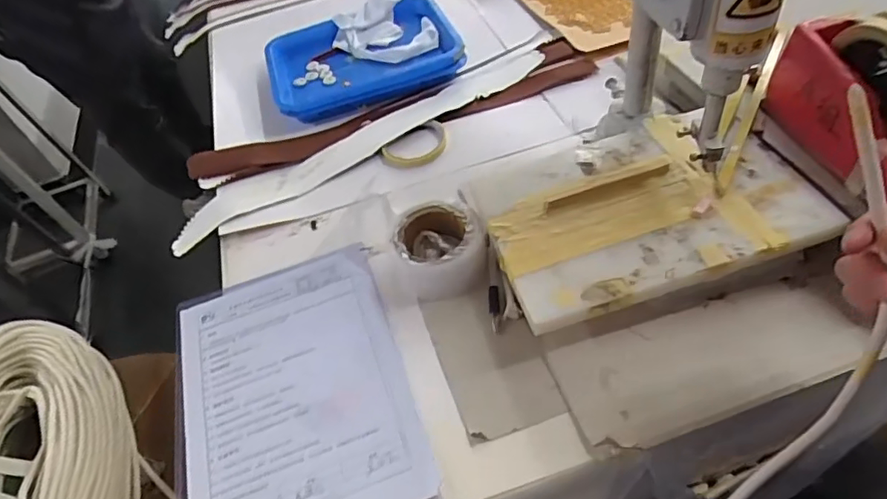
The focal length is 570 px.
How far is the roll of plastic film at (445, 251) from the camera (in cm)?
61.1
